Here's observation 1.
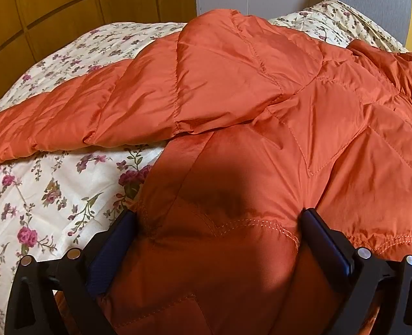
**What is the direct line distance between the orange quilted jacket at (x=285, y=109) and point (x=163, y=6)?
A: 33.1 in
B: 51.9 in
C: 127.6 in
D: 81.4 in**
B: 51.9 in

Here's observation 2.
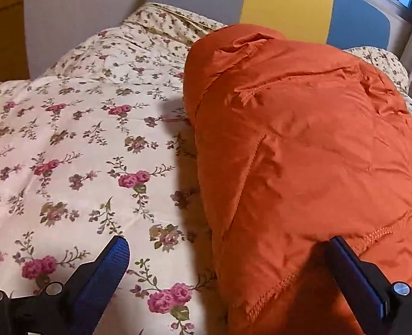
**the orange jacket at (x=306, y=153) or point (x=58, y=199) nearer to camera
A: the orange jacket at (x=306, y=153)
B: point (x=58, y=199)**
A: the orange jacket at (x=306, y=153)

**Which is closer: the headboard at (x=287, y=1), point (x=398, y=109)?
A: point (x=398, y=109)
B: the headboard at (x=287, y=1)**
A: point (x=398, y=109)

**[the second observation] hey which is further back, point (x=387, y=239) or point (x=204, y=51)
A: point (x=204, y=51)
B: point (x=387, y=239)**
A: point (x=204, y=51)

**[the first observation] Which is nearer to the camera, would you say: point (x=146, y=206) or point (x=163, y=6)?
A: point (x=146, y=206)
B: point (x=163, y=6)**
A: point (x=146, y=206)

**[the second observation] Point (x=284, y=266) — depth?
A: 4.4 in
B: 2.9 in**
A: 4.4 in

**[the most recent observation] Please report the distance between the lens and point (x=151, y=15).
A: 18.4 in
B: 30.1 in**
B: 30.1 in

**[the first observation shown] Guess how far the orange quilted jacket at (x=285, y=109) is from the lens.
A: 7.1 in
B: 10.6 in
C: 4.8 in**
C: 4.8 in

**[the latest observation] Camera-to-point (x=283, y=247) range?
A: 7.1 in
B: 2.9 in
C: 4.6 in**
C: 4.6 in

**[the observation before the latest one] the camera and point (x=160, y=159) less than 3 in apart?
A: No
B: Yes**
A: No

